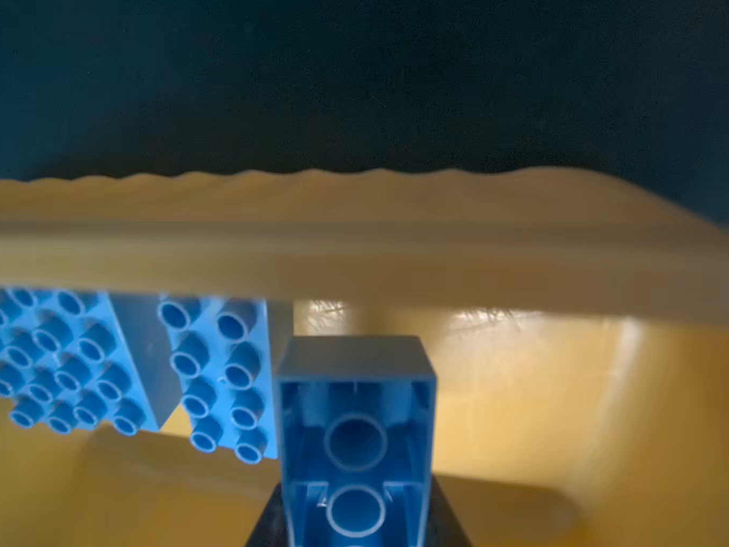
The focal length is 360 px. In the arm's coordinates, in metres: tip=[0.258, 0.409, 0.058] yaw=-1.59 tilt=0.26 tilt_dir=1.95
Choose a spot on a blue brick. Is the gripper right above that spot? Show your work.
Blue brick: at (228, 335)
Spot straight below the gripper: (341, 500)
Gap right in the picture ≈ -0.031 m
Gap up in the picture ≈ 0.037 m
Picture right, in the arm's axes = (cos(yaw), sin(yaw)) = (cos(-1.59), sin(-1.59)) = (-0.019, -1.000)
Picture up, in the arm's axes = (-sin(yaw), cos(yaw)) = (1.000, -0.019)
Move = gap right × picture right + gap up × picture up = -0.031 × (-0.019, -1.000) + 0.037 × (1.000, -0.019) = (0.038, 0.030) m
Goal = tip + move = (0.258, 0.409) + (0.038, 0.030) = (0.296, 0.439) m
Length of the move = √(0.038² + 0.030²) = 0.048 m
Lined up (within 0.02 m)? 0.048 ≥ 0.02, so no
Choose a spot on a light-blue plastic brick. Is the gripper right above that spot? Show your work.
Light-blue plastic brick: at (74, 350)
Spot straight below the gripper: (341, 500)
Gap right in the picture ≈ -0.087 m
Gap up in the picture ≈ 0.020 m
Picture right, in the arm's axes = (cos(yaw), sin(yaw)) = (cos(-1.59), sin(-1.59)) = (-0.019, -1.000)
Picture up, in the arm's axes = (-sin(yaw), cos(yaw)) = (1.000, -0.019)
Move = gap right × picture right + gap up × picture up = -0.087 × (-0.019, -1.000) + 0.020 × (1.000, -0.019) = (0.022, 0.087) m
Goal = tip + move = (0.258, 0.409) + (0.022, 0.087) = (0.280, 0.496) m
Length of the move = √(0.022² + 0.087²) = 0.090 m
Lined up (within 0.02 m)? 0.090 ≥ 0.02, so no
